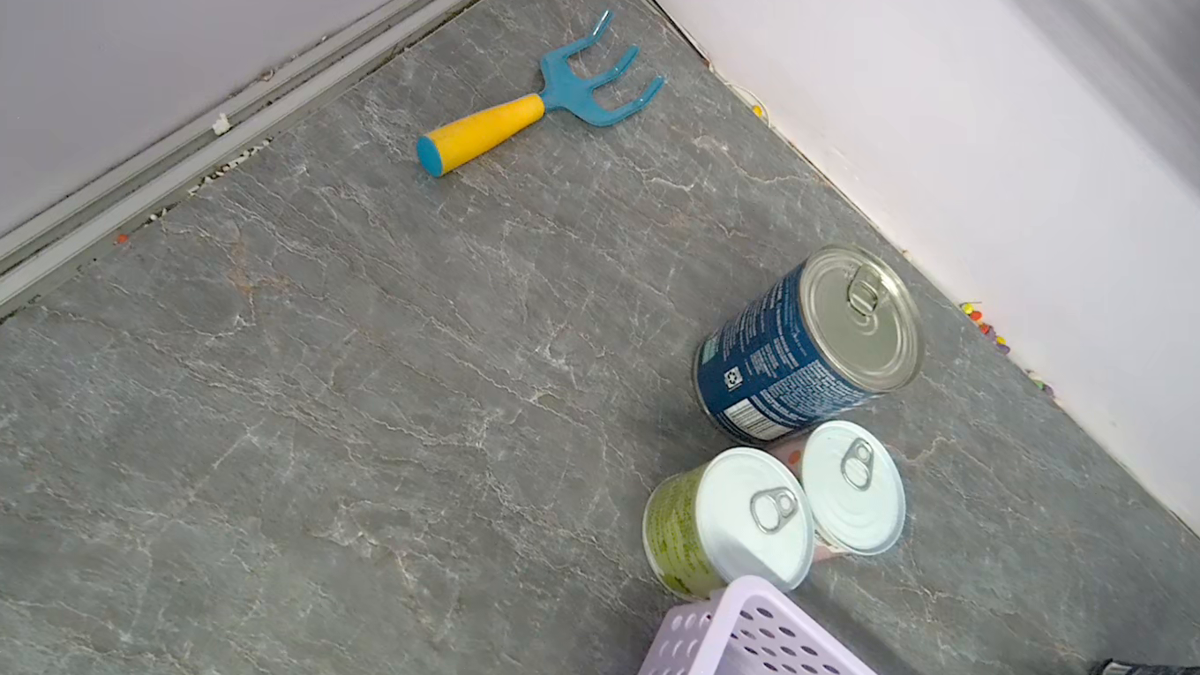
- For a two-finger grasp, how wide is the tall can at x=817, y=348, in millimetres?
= 77
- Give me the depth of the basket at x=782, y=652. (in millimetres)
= 312
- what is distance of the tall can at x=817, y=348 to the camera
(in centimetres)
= 31
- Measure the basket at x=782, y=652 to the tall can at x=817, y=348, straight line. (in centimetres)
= 15
